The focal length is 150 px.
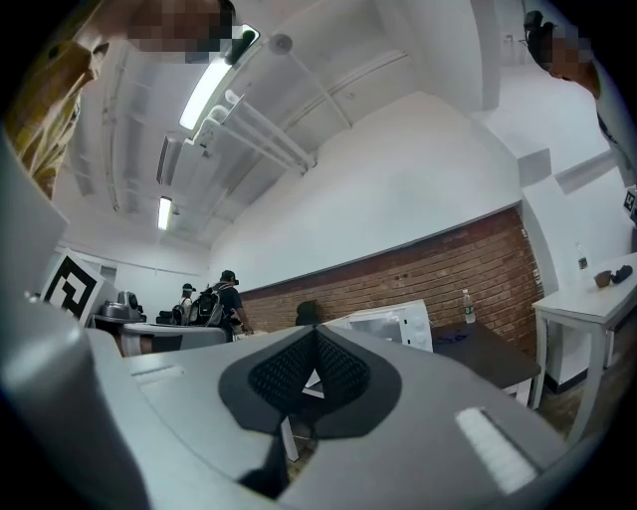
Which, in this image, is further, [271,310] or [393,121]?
[271,310]

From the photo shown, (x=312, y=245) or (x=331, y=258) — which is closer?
(x=331, y=258)

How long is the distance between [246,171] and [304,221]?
4.657 ft

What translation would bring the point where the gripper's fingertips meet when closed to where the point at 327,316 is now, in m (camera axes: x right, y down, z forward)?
(0.106, 0.596, 1.354)

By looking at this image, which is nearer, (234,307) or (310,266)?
(234,307)

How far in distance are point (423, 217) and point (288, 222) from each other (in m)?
1.51

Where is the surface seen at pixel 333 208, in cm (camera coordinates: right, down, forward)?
(16.0, -45.1, 149.6)

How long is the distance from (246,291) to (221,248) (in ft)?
6.04

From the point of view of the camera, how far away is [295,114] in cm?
142.1

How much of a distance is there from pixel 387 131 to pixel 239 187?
240.4 cm

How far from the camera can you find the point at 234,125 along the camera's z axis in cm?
130.8

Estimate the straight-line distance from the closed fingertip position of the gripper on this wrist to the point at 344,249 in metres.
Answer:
1.26

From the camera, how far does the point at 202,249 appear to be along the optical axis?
3801mm

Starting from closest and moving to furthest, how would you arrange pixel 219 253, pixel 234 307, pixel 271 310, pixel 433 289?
pixel 433 289, pixel 234 307, pixel 271 310, pixel 219 253

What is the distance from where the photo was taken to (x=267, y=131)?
4.946 ft

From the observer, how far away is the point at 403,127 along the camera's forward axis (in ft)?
3.77

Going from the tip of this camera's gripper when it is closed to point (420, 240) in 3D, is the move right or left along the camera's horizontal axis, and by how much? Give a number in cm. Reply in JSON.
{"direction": "right", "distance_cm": 78.1}

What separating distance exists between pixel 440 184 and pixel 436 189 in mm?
55

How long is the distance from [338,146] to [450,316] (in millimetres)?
2074

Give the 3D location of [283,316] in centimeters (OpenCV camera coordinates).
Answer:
(-45.7, 82.9, 184.3)

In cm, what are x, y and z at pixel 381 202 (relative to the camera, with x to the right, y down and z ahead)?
(54.5, -43.0, 119.9)

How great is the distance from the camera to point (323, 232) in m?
1.51

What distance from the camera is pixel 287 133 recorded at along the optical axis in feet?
5.39

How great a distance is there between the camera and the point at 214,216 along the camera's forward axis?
114.51 inches

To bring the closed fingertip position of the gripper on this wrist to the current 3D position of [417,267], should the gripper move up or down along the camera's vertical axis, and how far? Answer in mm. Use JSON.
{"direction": "down", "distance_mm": 64}

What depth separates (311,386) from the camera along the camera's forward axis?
0.52 metres

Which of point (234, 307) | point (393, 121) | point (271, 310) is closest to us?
point (234, 307)
